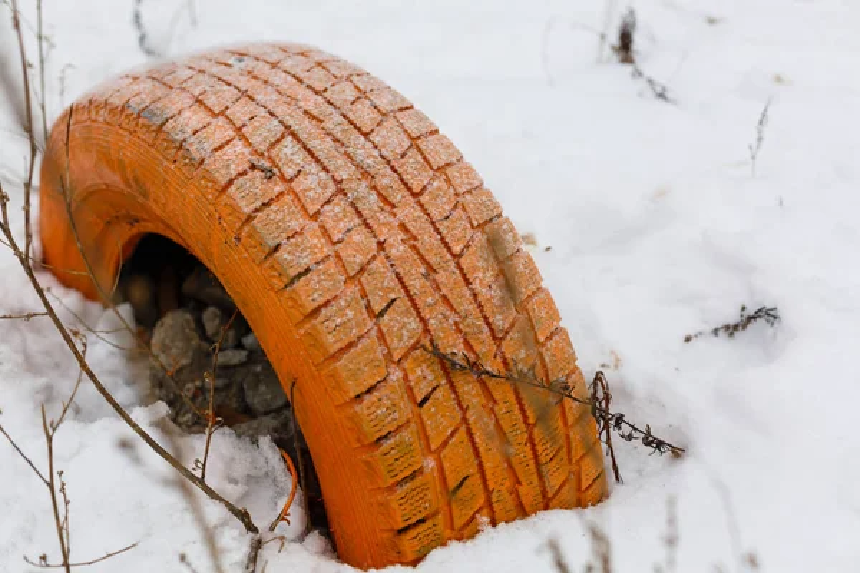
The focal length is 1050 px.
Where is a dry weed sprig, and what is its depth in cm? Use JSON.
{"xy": [562, 393], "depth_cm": 89.3}
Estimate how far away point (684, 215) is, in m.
1.209
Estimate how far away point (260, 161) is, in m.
0.894
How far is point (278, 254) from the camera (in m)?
0.857
